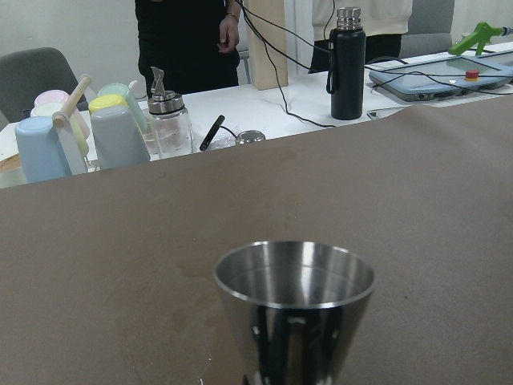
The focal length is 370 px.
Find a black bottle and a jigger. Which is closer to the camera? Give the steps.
Black bottle: pixel (345, 86), depth ≈ 80.4 cm
Jigger: pixel (294, 297), depth ≈ 21.2 cm
Depths: 21.2 < 80.4
Closer to the camera: jigger
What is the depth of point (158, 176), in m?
0.468
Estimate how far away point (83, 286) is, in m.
0.311
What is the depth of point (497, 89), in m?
0.915
